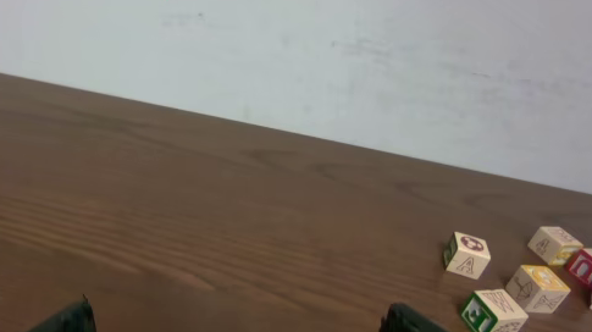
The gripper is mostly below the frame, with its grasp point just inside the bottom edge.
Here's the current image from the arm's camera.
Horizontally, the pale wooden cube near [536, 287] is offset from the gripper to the right.
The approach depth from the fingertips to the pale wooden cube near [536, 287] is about 20 cm.
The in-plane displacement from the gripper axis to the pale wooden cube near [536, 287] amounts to 26 cm to the right and 16 cm down.
